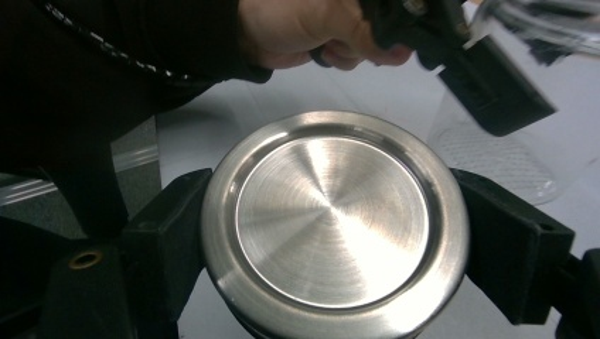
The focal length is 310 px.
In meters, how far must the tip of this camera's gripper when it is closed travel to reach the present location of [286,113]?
0.22

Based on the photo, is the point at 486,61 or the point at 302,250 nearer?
the point at 302,250

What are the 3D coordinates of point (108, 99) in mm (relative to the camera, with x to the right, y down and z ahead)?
(-161, -60, 258)

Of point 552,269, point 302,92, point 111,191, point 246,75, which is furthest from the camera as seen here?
point 111,191

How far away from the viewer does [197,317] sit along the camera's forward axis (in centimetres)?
18.7

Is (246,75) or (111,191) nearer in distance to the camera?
(246,75)

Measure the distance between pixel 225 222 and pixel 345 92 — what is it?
29.0 cm

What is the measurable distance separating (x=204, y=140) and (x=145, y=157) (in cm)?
115.1

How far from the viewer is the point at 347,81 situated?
1.153 feet

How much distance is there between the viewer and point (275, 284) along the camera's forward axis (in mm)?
67

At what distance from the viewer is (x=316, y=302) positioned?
0.07 metres

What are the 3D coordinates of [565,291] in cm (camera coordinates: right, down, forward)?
(5.2, 2.4, 6.0)

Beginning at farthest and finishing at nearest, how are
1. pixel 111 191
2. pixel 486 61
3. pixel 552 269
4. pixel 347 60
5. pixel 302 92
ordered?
1. pixel 111 191
2. pixel 302 92
3. pixel 347 60
4. pixel 486 61
5. pixel 552 269

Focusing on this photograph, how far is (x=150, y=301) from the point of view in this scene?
0.06 meters

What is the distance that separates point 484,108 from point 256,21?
0.14 m

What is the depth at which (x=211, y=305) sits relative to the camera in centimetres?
19.1

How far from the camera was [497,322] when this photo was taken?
0.17 meters

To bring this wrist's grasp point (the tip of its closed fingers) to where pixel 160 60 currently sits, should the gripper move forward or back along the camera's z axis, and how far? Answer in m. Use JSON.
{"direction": "forward", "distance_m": 0.110}

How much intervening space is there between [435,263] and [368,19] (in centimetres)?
12.5

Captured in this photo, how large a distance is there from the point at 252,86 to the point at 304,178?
295 mm

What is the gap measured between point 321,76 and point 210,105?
5.20 inches

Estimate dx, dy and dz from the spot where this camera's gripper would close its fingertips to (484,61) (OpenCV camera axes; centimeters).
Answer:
(6.4, -5.1, 0.7)

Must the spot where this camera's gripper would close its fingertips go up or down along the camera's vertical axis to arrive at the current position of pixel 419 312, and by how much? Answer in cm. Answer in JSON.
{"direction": "down", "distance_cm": 2.1}

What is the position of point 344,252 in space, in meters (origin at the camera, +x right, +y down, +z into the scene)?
(0.010, 0.019, 0.070)

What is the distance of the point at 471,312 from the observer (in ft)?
0.58

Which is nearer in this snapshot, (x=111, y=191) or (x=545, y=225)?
(x=545, y=225)

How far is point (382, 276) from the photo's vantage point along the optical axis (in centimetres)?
6.7
